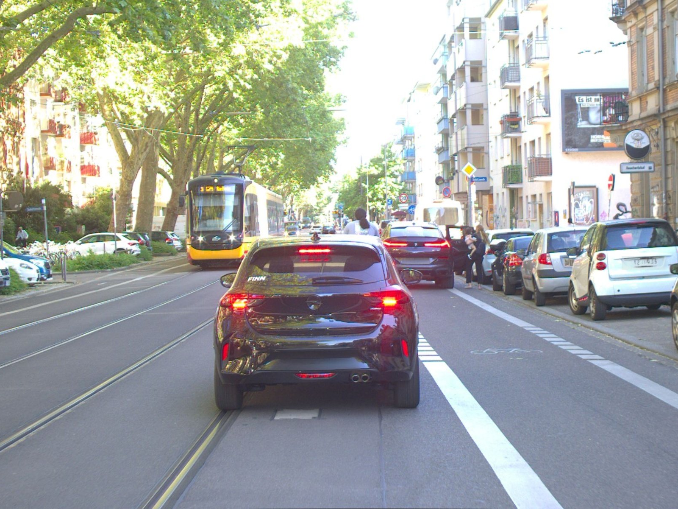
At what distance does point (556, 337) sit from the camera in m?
19.8

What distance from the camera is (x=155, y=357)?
17433 mm

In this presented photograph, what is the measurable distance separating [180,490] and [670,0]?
38126 millimetres

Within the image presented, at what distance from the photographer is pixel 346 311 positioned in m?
11.4

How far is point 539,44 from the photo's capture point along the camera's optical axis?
74754 millimetres

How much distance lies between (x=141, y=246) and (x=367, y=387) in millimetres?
58578

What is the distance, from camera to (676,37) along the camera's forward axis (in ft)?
143

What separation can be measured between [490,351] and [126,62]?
4648cm

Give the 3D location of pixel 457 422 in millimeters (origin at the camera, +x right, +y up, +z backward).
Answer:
(929, -1305, -11335)

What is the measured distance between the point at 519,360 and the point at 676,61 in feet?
96.0

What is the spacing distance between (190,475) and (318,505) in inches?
59.9

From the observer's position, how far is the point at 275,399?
37.3 ft

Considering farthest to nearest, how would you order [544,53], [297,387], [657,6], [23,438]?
[544,53], [657,6], [297,387], [23,438]

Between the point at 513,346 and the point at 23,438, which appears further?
the point at 513,346

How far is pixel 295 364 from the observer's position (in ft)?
36.9

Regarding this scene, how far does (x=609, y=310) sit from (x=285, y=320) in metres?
11.9

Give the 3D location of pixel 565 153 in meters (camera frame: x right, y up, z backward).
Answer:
(10.45, 4.62, -66.67)

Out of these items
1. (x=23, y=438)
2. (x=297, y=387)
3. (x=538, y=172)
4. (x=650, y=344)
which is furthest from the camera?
(x=538, y=172)

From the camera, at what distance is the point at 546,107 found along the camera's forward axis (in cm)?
6693

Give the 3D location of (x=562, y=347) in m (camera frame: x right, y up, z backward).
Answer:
(2.81, -1.16, -18.22)

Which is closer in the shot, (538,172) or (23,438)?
(23,438)

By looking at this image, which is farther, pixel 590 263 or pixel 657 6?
pixel 657 6

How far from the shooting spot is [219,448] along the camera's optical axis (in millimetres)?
9995
